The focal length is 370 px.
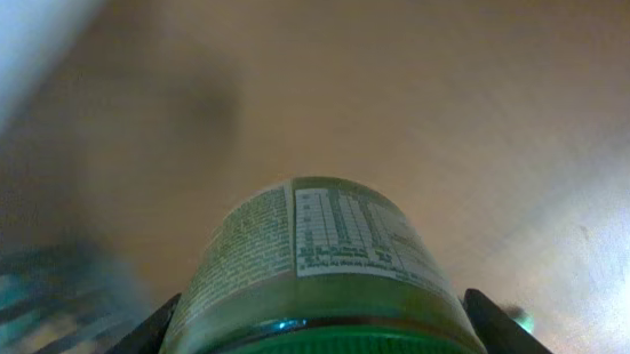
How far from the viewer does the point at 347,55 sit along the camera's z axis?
272 millimetres

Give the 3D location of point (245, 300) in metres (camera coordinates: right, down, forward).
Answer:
(-0.012, 0.021, 0.063)

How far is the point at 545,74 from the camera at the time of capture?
23.7cm

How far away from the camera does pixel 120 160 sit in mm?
340

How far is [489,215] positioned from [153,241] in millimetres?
283

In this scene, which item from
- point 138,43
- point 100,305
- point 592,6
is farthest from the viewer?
point 100,305

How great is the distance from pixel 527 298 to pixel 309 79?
0.225 metres

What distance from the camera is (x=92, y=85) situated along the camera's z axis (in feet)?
1.110

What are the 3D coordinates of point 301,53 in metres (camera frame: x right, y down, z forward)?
(-0.010, -0.094, 0.282)

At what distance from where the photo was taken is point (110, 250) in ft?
1.166

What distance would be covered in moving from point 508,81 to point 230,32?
21.0cm

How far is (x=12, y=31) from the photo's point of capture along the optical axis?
14.00 inches

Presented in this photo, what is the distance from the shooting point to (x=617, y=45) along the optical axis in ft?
0.735

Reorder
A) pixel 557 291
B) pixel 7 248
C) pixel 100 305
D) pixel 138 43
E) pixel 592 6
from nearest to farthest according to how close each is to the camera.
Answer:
pixel 592 6 < pixel 557 291 < pixel 138 43 < pixel 100 305 < pixel 7 248

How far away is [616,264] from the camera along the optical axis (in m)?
0.239

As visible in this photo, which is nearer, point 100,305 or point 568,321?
point 568,321

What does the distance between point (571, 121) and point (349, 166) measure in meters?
0.153

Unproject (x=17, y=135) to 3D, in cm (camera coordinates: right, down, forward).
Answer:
(-29.0, -4.1, 37.0)

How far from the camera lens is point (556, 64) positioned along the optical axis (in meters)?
0.235

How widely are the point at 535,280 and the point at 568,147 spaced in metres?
0.095

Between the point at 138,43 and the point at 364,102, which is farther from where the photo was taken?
the point at 138,43

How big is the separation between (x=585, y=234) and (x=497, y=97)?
11.0 cm

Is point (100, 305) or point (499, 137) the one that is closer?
point (499, 137)
